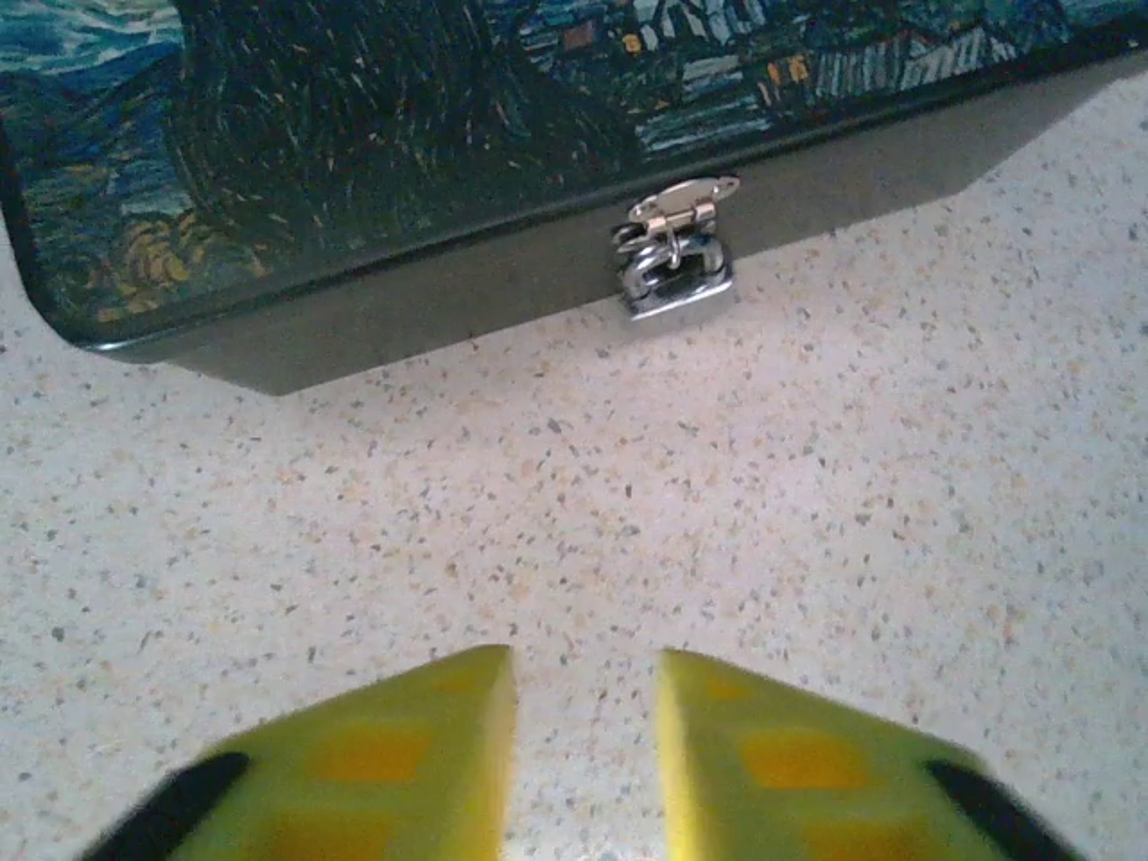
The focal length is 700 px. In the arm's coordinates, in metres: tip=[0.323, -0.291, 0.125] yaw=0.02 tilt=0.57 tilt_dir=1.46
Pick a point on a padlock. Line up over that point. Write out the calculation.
Padlock: at (677, 273)
Where the gripper would land: (554, 581)
Offset right in the picture ≈ 0.029 m
Offset up in the picture ≈ 0.081 m
Picture right, in the arm's axes = (cos(yaw), sin(yaw)) = (cos(0.02), sin(0.02)) = (1.000, 0.020)
Picture up, in the arm's axes = (-sin(yaw), cos(yaw)) = (-0.020, 1.000)
Move = offset right × picture right + offset up × picture up = 0.029 × (1.000, 0.020) + 0.081 × (-0.020, 1.000) = (0.027, 0.082) m
Goal = tip + move = (0.323, -0.291) + (0.027, 0.082) = (0.350, -0.209) m
Distance to move = √(0.027² + 0.082²) = 0.086 m
Lined up to begin with (within 0.02 m)? 0.086 ≥ 0.02, so no
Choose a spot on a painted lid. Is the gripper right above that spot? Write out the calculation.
Painted lid: at (359, 160)
Where the gripper would land: (554, 581)
Offset right in the picture ≈ -0.039 m
Offset up in the picture ≈ 0.086 m
Picture right, in the arm's axes = (cos(yaw), sin(yaw)) = (cos(0.02), sin(0.02)) = (1.000, 0.020)
Picture up, in the arm's axes = (-sin(yaw), cos(yaw)) = (-0.020, 1.000)
Move = offset right × picture right + offset up × picture up = -0.039 × (1.000, 0.020) + 0.086 × (-0.020, 1.000) = (-0.041, 0.085) m
Goal = tip + move = (0.323, -0.291) + (-0.041, 0.085) = (0.282, -0.206) m
Distance to move = √((-0.041)² + 0.085²) = 0.094 m
Lined up (within 0.02 m)? 0.094 ≥ 0.02, so no
